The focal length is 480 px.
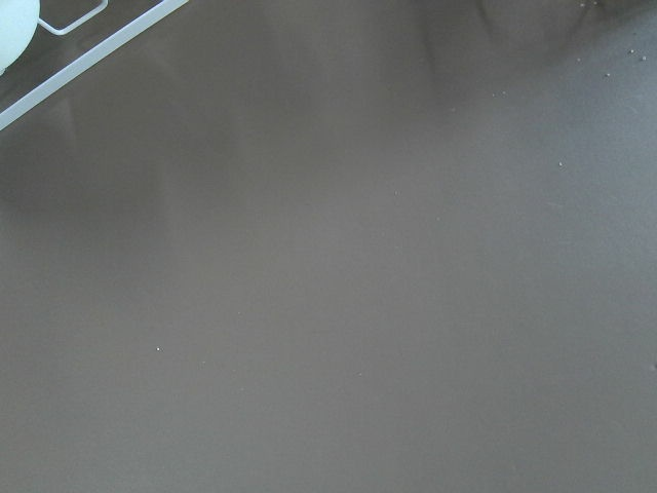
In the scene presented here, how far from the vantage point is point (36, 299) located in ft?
1.108

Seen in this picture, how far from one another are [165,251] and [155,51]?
0.143m

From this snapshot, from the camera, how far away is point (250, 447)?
0.336 metres

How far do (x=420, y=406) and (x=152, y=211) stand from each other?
0.772 feet

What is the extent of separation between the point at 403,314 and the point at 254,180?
144 mm

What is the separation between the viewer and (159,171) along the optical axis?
1.118 ft

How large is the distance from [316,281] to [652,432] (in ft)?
0.860

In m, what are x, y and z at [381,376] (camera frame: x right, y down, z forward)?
(0.037, 0.090, 0.339)

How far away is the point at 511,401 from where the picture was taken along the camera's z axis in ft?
1.110

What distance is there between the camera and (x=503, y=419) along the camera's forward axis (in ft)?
1.109

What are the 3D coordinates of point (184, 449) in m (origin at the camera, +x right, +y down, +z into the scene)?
(-0.102, 0.141, 0.336)

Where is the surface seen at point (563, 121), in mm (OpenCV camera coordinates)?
(169, -92, 344)

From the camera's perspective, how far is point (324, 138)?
1.123ft

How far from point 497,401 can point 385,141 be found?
0.201 meters

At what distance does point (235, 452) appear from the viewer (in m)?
0.336

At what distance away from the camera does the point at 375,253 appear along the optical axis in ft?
1.118

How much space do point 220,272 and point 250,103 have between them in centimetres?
12.3

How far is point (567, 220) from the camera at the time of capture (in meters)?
0.341
